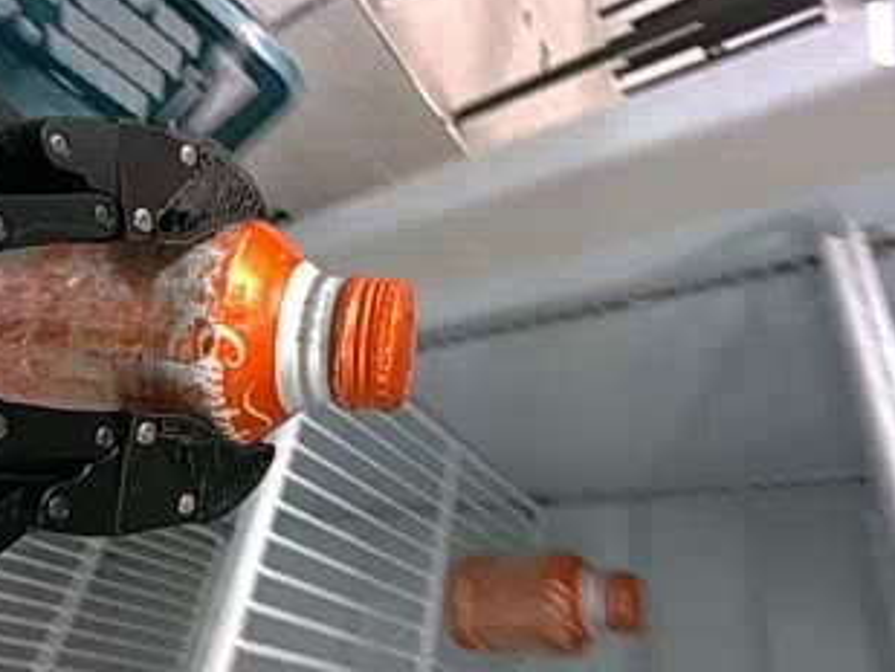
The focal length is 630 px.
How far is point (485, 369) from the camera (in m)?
0.418
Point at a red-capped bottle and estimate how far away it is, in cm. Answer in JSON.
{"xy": [534, 606], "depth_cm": 39.8}
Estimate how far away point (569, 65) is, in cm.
115.5
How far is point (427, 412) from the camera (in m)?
0.475
